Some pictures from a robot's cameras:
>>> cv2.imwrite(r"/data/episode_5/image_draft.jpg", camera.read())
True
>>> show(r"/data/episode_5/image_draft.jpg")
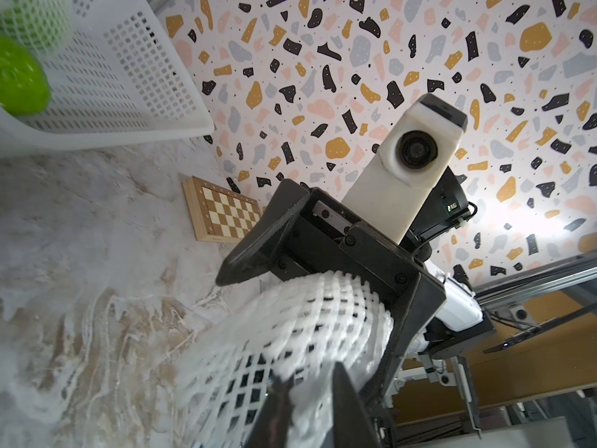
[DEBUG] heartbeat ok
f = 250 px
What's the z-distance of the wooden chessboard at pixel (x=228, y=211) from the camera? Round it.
58 centimeters.

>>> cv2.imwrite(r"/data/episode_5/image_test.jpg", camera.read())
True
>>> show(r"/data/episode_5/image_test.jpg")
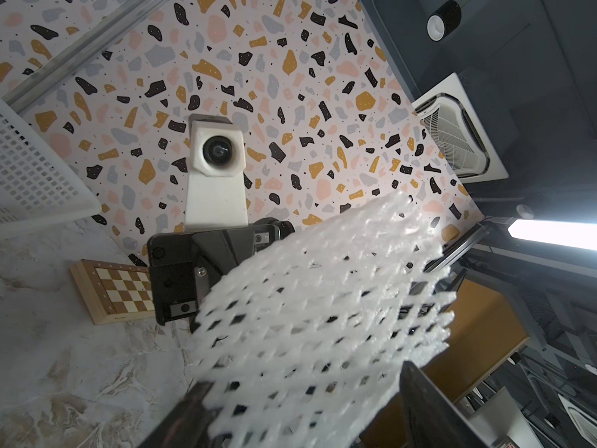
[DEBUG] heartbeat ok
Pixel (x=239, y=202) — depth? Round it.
21 centimeters.

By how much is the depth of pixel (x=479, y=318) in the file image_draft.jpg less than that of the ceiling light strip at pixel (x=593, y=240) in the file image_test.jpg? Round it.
11 centimeters.

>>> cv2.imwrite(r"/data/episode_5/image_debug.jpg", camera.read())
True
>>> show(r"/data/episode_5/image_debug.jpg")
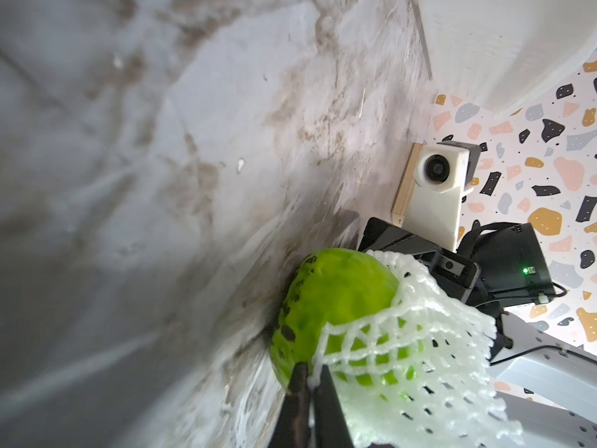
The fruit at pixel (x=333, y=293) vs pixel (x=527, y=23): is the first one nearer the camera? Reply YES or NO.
YES.

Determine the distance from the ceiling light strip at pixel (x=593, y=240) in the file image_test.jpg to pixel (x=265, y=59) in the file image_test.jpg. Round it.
89 centimeters.

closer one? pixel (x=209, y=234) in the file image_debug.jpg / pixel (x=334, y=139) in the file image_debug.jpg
Pixel (x=209, y=234) in the file image_debug.jpg.

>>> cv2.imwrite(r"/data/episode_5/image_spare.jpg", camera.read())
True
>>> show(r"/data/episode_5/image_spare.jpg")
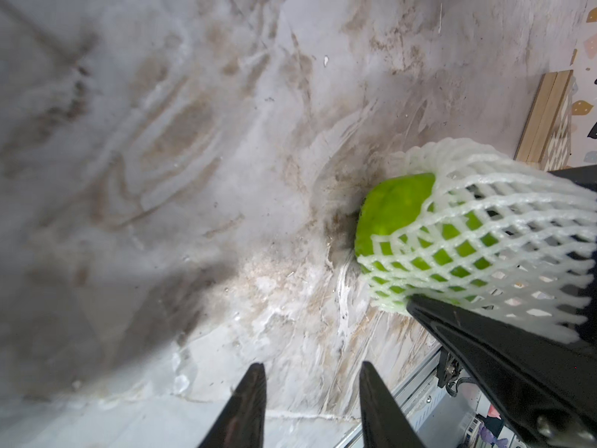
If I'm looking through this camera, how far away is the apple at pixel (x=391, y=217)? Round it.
13 centimeters.

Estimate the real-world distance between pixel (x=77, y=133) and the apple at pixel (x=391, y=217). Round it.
12 centimeters.

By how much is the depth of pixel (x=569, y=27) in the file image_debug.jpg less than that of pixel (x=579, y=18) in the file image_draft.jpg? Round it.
40 centimeters.

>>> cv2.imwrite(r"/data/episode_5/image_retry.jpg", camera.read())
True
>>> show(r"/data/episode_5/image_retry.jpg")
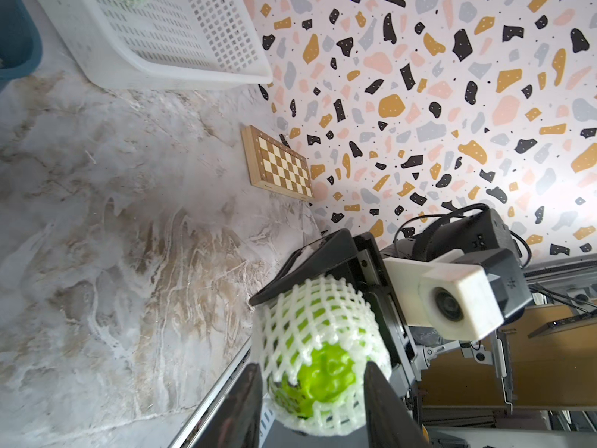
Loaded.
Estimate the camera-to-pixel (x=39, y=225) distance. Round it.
25 centimeters.

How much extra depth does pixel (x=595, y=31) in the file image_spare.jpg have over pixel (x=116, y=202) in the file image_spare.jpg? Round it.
34 centimeters.

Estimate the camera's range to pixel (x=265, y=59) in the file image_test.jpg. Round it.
74 centimeters.

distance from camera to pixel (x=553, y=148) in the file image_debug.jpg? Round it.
50 centimeters.

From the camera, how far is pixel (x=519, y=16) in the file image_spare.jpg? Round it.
24 centimeters.

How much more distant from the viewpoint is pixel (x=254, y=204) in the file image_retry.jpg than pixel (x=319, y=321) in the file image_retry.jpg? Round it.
41 centimeters.

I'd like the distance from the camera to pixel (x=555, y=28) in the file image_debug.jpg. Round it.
13 centimeters.

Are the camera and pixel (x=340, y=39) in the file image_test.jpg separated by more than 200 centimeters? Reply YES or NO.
NO.

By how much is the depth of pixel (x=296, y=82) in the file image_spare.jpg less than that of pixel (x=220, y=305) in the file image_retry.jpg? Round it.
28 centimeters.

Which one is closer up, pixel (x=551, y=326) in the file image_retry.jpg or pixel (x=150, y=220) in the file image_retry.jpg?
Pixel (x=150, y=220) in the file image_retry.jpg.

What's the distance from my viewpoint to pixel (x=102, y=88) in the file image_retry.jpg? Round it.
34 centimeters.

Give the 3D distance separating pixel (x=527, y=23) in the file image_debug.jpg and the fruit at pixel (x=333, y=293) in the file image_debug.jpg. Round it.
18 centimeters.

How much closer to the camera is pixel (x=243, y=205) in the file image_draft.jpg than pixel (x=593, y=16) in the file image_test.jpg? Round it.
84 centimeters.

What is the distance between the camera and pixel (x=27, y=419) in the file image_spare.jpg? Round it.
8 centimeters.

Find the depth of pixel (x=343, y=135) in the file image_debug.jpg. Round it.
14 centimeters.

